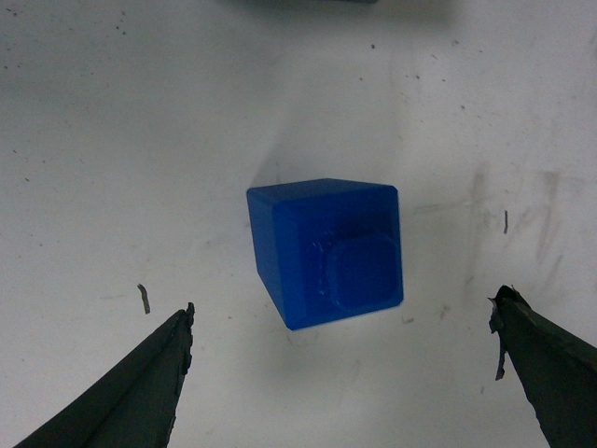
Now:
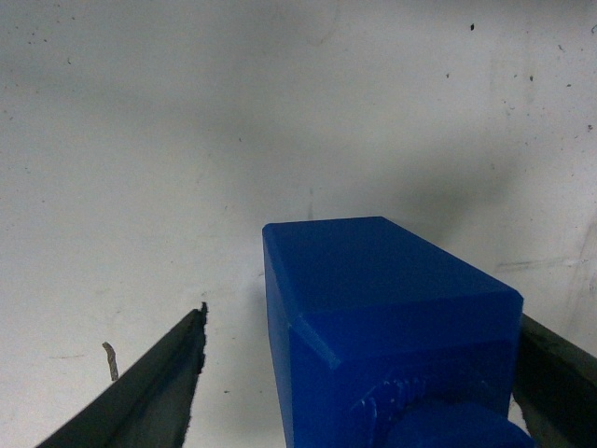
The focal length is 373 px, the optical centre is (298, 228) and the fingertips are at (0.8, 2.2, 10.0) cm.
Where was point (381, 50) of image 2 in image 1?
[314, 66]
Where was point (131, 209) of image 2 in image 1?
[153, 184]
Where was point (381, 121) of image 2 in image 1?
[320, 113]
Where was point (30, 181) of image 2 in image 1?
[83, 168]
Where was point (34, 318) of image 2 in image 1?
[87, 269]
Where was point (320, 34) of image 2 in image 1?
[273, 57]
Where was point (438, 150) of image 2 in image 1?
[362, 130]
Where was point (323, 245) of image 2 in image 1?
[288, 189]
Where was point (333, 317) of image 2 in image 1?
[294, 201]
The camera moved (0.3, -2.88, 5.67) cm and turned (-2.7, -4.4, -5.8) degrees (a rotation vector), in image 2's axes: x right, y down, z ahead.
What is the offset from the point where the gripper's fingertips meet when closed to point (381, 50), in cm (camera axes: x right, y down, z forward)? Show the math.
Same point in image 1: (314, 66)
Lens distortion: small
Without the rotation = (314, 66) rotated by (2.7, 4.4, 5.8) degrees = (361, 47)
Disparity in x = 361 - 381 = -20 px
Pixels from centre = 361 - 298 = 63 px
Depth = (focal length * move right - pixels from centre * move ahead) / disparity = (373 * 0.3 - 63 * 5.67) / (-20) = (111.9 - 357.21) / (-20) = -245.31 / (-20) = 12.3 cm
Right of the camera = (x - centre x) * depth / focal length = (381 - 298) * 12.3 / 373 = 2.7 cm
Down from the camera = (y - centre y) * depth / focal length = (50 - 228) * 12.3 / 373 = -5.9 cm
From the fingertips = (right, down, depth) - fingertips = (2.7, -5.9, 12.3) - (0.8, 2.2, 10.0) = (1.9, -8.1, 2.3) cm
Between the fingers? no
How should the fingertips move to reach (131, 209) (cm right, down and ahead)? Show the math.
Same point in image 1: (153, 184)
Lens distortion: small
Without the rotation = (153, 184) rotated by (2.7, 4.4, 5.8) degrees = (190, 155)
Disparity in x = 190 - 131 = 59 px
Pixels from centre = 190 - 298 = -108 px
Depth = (focal length * move right - pixels from centre * move ahead) / disparity = (373 * 0.3 - (-108) * 5.67) / 59 = (111.9 - (-612.36)) / 59 = 724.26 / 59 = 12.3 cm
Right of the camera = (x - centre x) * depth / focal length = (131 - 298) * 12.3 / 373 = -5.5 cm
Down from the camera = (y - centre y) * depth / focal length = (209 - 228) * 12.3 / 373 = -0.6 cm
From the fingertips = (right, down, depth) - fingertips = (-5.5, -0.6, 12.3) - (0.8, 2.2, 10.0) = (-6.3, -2.8, 2.3) cm
Between the fingers? no
